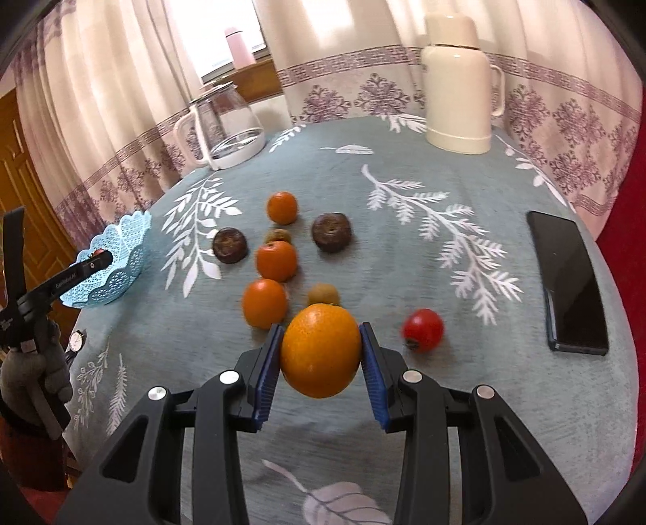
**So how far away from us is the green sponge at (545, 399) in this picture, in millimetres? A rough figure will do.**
The camera can't see the green sponge from here.

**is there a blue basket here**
yep

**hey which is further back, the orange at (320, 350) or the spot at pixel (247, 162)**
the spot at pixel (247, 162)

